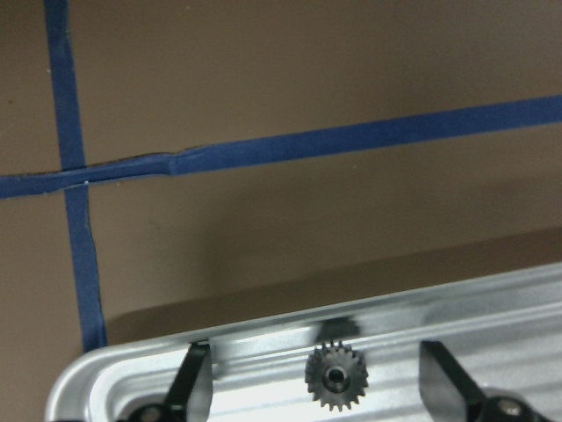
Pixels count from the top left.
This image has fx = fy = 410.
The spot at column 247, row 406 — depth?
Roughly 15.1 centimeters from the viewpoint.
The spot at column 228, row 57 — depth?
Roughly 15.8 centimeters from the viewpoint.
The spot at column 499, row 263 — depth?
Roughly 14.7 centimeters from the viewpoint.
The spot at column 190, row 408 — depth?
Roughly 11.7 centimeters from the viewpoint.
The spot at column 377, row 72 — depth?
Roughly 15.3 centimeters from the viewpoint.
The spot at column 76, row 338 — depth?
Roughly 15.9 centimeters from the viewpoint.
